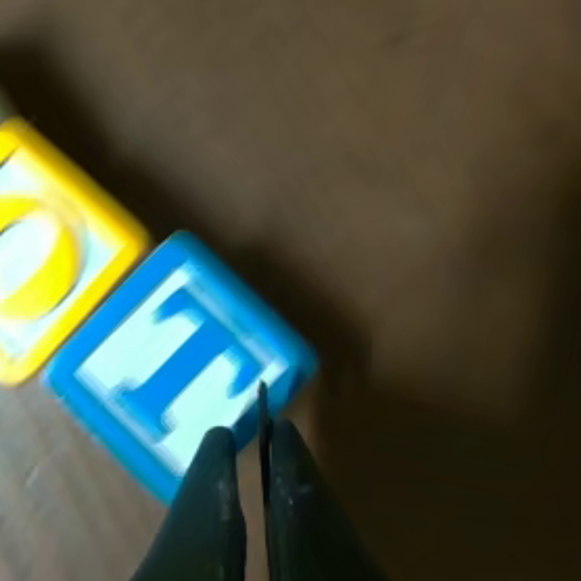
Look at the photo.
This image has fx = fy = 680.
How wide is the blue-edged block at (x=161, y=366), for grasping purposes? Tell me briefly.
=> The blue-edged block at (x=161, y=366) is roughly 3.1 cm across.
